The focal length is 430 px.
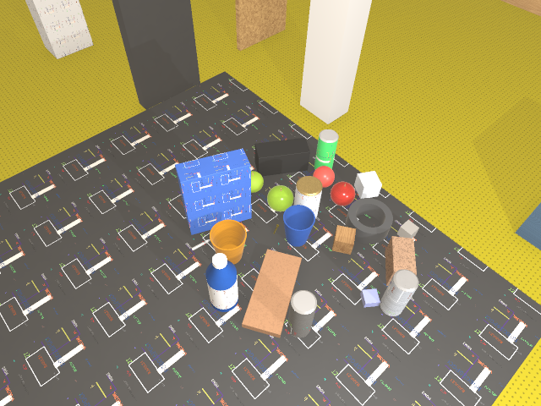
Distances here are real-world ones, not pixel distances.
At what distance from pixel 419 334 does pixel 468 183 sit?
53.44 inches

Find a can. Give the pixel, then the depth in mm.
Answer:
(326, 148), 1174 mm

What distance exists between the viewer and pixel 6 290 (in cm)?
101.1

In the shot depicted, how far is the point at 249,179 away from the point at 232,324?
33.6 cm

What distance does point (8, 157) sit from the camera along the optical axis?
2128 mm

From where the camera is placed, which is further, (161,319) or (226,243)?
(226,243)

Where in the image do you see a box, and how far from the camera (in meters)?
(272, 293), 1.002 meters

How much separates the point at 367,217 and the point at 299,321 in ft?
1.318

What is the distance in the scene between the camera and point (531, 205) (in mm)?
2035

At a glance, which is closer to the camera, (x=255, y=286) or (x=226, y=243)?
(x=255, y=286)

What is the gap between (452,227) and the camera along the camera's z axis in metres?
1.944

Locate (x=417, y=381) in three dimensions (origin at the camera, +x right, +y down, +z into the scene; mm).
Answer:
(309, 377, 910)

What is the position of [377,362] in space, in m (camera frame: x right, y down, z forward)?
(0.231, 0.344, 0.933)

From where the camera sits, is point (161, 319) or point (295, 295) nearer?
point (295, 295)

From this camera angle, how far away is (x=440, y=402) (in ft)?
2.909

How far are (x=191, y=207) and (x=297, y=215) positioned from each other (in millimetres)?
266

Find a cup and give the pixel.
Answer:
(297,221)

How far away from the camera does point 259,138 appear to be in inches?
53.02

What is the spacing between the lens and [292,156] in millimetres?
1210

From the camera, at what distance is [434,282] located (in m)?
1.056
